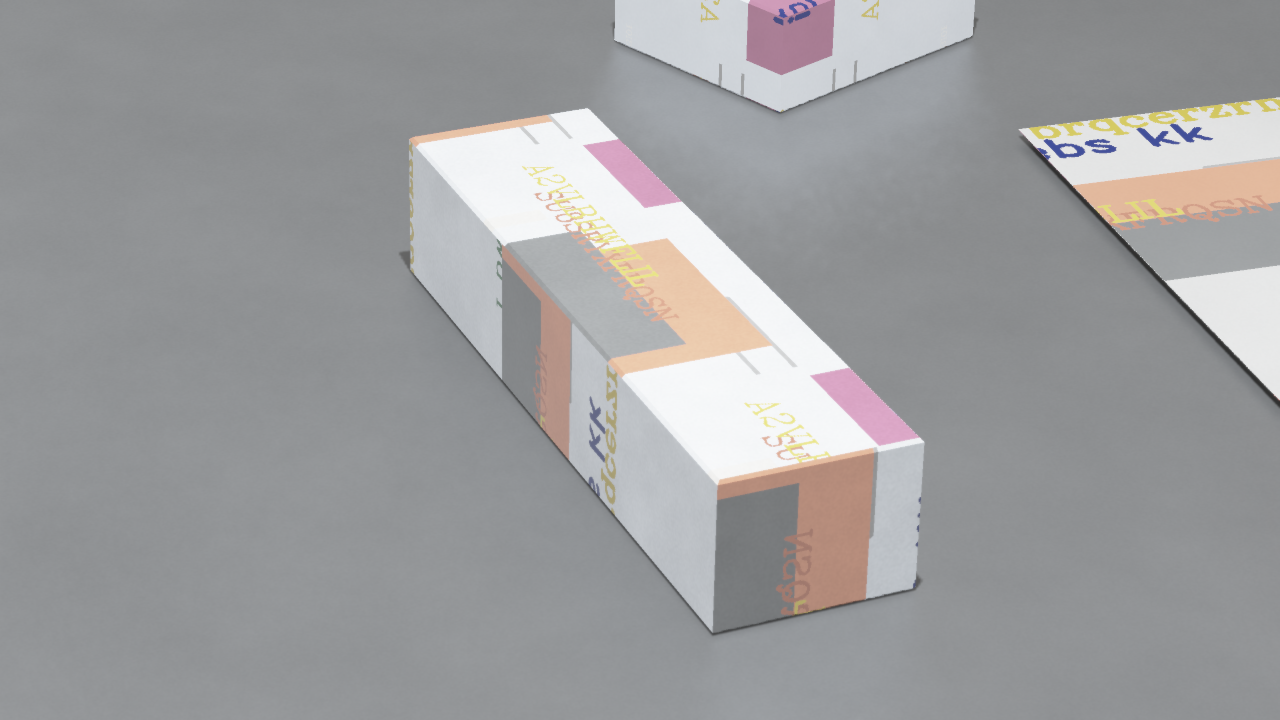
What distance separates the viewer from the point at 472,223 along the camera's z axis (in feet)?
2.804

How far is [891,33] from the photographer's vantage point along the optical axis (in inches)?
39.81

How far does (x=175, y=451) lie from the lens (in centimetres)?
82.5

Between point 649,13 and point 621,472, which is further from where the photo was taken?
point 649,13

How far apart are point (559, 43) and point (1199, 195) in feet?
0.631

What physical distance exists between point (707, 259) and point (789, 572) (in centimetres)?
9.7

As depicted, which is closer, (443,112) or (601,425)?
(601,425)

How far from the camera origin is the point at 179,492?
809 millimetres

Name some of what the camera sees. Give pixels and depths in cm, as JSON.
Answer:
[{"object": "box", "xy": [666, 370], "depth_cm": 78.5}]

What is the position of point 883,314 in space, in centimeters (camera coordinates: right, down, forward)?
(5.9, -1.1, 88.9)

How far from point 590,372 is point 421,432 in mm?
53

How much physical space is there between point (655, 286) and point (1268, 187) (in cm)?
20.8

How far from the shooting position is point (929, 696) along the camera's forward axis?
74.3 cm

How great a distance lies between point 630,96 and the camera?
0.999 meters

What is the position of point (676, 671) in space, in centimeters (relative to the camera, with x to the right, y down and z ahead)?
(0.7, 6.4, 75.0)

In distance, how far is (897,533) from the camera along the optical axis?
76.9 cm

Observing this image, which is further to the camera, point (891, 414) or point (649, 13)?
point (649, 13)

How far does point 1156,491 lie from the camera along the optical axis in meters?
0.817
